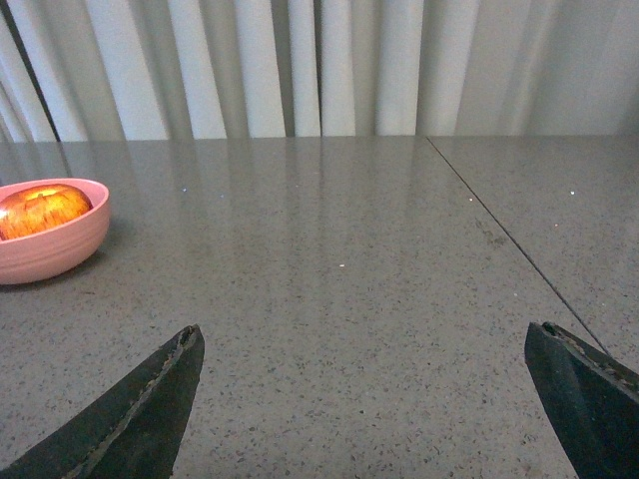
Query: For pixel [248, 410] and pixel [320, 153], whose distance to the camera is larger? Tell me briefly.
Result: I'd go with pixel [320, 153].
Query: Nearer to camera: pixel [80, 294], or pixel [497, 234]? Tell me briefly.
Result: Pixel [80, 294] sits closer.
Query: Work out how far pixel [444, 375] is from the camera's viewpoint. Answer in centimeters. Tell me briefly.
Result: Its depth is about 24.6 centimetres.
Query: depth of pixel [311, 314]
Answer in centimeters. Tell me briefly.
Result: Roughly 29.8 centimetres.
